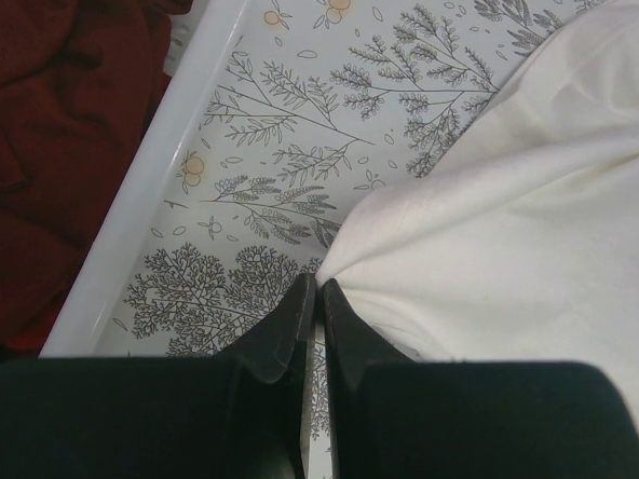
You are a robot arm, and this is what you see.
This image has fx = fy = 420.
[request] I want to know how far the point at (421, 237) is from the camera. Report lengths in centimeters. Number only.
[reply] 23.6
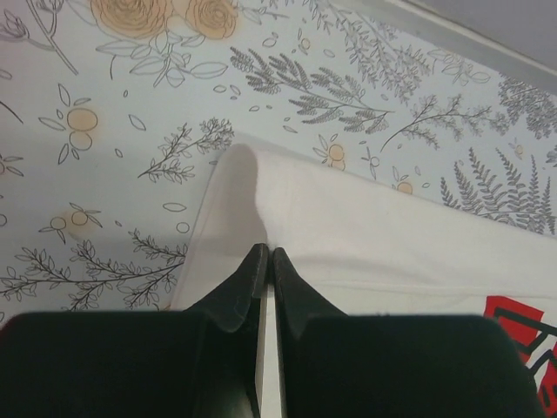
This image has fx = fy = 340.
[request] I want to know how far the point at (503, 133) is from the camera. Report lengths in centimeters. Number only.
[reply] 26.5
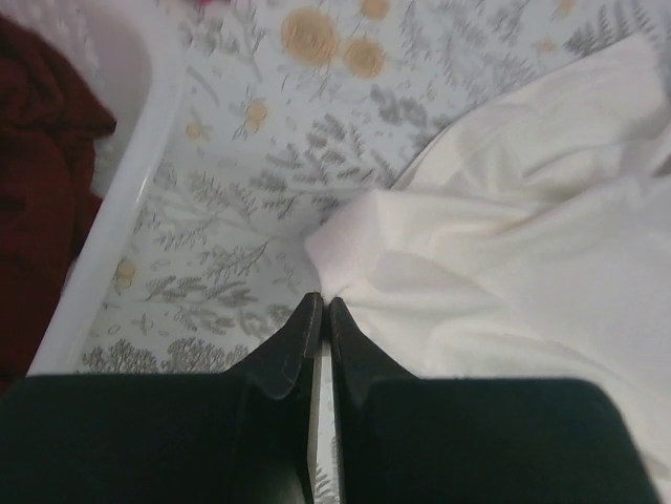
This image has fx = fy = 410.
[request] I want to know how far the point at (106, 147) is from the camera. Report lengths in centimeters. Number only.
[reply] 24.4
